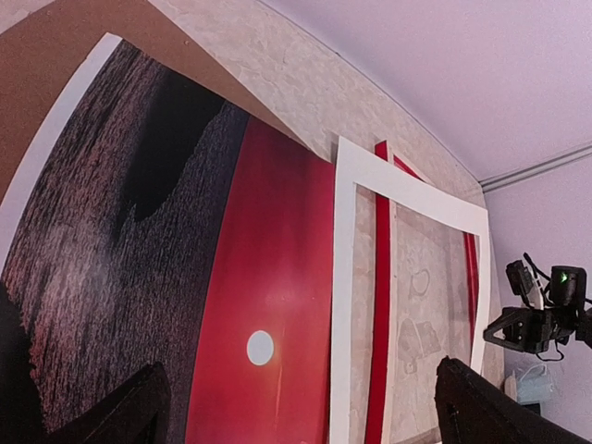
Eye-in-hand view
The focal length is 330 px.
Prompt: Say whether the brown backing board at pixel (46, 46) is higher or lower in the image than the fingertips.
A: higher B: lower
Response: A

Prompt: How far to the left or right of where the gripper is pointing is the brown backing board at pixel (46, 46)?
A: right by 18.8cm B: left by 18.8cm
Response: B

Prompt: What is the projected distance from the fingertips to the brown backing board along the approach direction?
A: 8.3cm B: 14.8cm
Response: B

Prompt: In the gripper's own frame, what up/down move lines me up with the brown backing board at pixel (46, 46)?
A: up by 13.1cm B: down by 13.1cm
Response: A

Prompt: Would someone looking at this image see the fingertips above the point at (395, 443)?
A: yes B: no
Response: A

